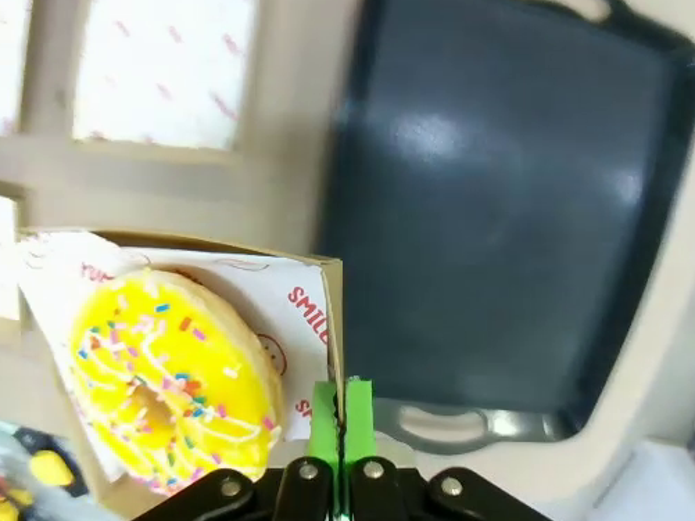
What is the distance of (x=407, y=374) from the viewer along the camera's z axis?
43.5 cm

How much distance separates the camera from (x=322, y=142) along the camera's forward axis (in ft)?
1.20

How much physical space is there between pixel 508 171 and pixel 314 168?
0.15 meters

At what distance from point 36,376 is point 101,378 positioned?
0.38m

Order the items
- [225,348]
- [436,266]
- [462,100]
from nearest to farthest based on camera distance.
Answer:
[225,348], [462,100], [436,266]

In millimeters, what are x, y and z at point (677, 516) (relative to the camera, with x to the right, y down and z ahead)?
(1146, 867, 1304)

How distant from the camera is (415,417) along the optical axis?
0.45 metres

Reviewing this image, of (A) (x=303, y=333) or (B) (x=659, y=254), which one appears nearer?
(A) (x=303, y=333)

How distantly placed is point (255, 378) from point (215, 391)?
0.045 ft

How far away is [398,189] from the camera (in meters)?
0.37

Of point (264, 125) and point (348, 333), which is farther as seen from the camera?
point (348, 333)

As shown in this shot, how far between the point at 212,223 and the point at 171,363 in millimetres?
256

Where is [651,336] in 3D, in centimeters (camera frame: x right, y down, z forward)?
(30.5, 7.3, 43.7)

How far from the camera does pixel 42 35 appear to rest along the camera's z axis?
323mm

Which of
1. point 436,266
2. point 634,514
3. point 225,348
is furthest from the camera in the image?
point 634,514

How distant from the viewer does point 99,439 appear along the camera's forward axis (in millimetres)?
176

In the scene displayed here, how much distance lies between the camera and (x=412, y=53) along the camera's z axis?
33.9 centimetres

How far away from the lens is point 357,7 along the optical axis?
0.33 meters

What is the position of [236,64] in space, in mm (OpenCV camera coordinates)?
(-80, -143, 341)

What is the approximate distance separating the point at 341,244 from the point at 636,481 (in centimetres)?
184.9

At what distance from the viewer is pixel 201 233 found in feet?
1.28

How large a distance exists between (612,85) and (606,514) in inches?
76.87

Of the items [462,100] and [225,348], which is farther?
[462,100]
